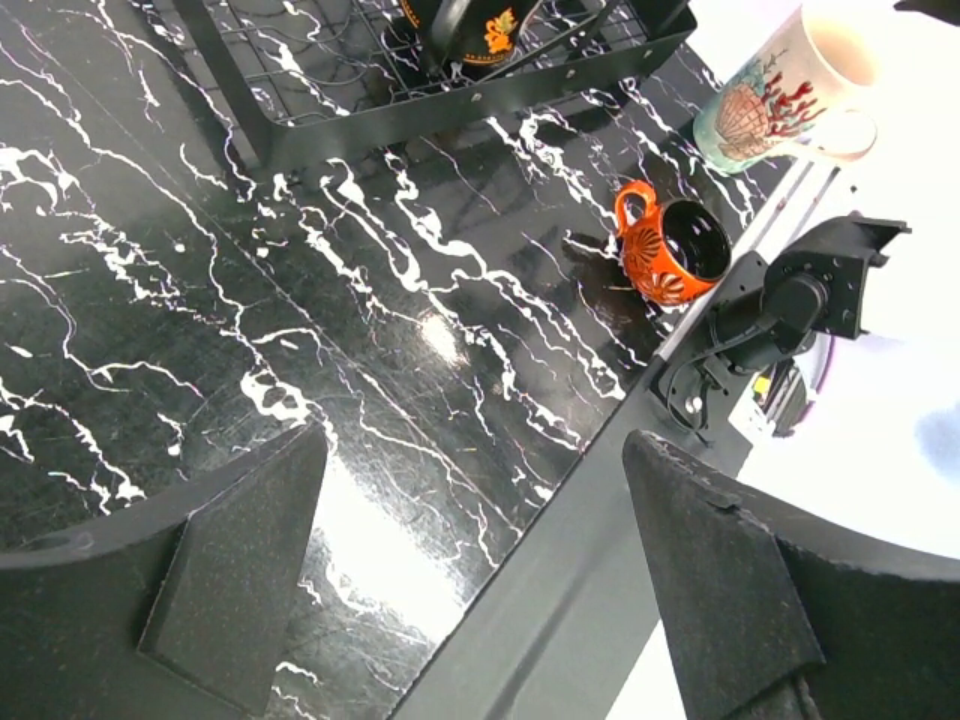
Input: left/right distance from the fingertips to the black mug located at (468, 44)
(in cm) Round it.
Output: Something like 1 centimetre left.
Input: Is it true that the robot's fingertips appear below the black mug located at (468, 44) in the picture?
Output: Yes.
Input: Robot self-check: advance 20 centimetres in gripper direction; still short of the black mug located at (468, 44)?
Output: Yes.
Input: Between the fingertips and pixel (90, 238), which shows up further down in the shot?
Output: In the shot, the fingertips appear further down.
